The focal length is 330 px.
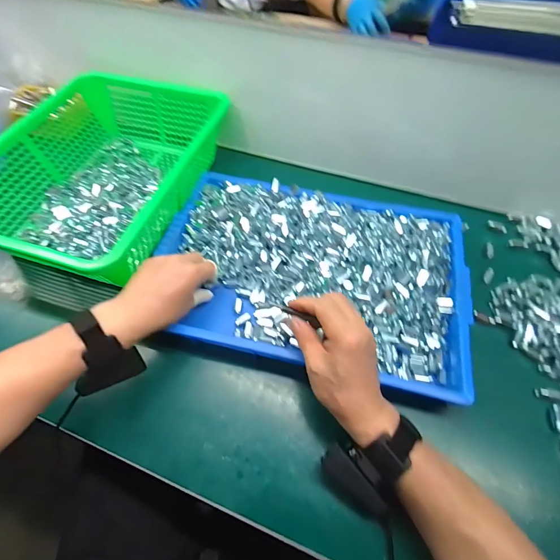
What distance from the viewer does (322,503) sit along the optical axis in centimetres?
34.7

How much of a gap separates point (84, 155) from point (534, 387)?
0.813 meters

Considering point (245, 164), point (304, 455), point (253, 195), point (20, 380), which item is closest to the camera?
point (20, 380)

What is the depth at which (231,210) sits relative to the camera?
0.514 meters

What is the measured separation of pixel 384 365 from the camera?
16.28 inches

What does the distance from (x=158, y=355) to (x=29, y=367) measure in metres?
0.170

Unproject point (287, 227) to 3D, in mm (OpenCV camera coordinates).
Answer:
(12, -80, 505)

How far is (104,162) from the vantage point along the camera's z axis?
653mm

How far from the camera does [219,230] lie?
1.658 feet

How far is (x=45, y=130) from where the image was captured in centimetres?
56.0

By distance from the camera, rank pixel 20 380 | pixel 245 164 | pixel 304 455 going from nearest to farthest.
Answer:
1. pixel 20 380
2. pixel 304 455
3. pixel 245 164

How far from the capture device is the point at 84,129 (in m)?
0.620

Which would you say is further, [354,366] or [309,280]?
[309,280]

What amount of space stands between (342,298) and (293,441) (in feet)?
0.572

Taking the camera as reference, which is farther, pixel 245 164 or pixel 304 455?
pixel 245 164

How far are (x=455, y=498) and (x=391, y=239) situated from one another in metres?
0.315

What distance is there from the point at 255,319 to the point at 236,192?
209mm

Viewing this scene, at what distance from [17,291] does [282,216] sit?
0.419 metres

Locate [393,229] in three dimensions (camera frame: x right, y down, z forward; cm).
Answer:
(16.9, -7.5, 49.7)

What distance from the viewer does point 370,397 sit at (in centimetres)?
32.7

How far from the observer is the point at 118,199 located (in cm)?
54.8

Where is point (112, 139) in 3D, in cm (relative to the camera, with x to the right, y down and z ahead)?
(-33.7, -28.3, 65.8)

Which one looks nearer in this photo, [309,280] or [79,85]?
[309,280]
